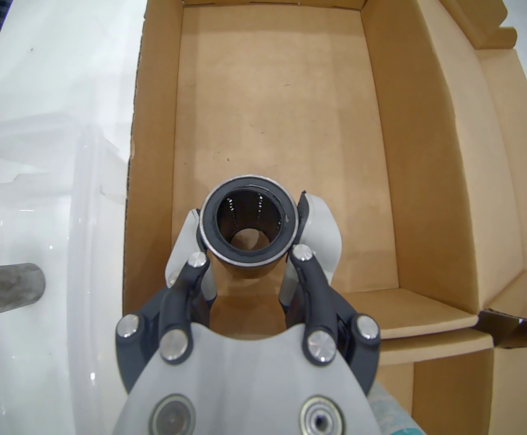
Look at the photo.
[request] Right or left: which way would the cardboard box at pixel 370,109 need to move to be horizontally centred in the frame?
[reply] left
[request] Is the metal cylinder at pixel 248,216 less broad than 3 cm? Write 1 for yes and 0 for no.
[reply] 0
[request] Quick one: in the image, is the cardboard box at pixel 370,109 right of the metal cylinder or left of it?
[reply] right
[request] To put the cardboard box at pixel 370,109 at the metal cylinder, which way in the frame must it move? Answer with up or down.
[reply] down
